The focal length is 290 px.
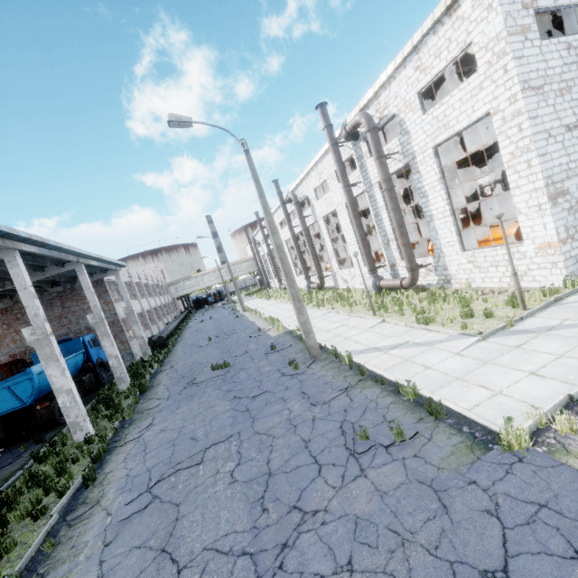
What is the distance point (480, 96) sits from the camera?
35.6 ft

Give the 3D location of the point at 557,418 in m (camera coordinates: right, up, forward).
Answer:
(4.29, -2.07, 4.61)

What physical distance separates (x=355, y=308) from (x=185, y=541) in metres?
14.5

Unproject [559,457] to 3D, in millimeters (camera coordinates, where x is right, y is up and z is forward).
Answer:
(4036, -2513, 4312)

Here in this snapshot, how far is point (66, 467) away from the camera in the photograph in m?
9.04

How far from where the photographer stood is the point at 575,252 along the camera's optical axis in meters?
10.3

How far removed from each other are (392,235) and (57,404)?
2053cm

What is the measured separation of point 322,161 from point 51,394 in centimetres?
2323

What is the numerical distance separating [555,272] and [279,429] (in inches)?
442

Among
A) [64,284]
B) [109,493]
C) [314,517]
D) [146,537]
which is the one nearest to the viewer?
[314,517]

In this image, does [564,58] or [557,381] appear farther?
[564,58]

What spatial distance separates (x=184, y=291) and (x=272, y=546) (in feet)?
200

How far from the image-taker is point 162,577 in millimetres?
4547

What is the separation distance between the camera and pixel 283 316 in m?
23.4

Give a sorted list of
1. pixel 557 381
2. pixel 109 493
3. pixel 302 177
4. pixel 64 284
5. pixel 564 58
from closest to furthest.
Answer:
pixel 557 381
pixel 109 493
pixel 564 58
pixel 64 284
pixel 302 177

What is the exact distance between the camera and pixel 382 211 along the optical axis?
18359 mm

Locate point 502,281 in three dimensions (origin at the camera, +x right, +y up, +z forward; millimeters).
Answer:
(9244, 332, 12508)

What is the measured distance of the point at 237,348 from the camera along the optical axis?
18.0 meters

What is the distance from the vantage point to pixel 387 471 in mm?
5086

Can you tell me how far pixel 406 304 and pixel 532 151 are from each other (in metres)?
7.51

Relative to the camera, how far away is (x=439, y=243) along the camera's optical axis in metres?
15.0

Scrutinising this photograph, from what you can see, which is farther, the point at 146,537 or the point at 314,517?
the point at 146,537

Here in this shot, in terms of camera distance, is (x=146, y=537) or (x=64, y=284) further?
(x=64, y=284)
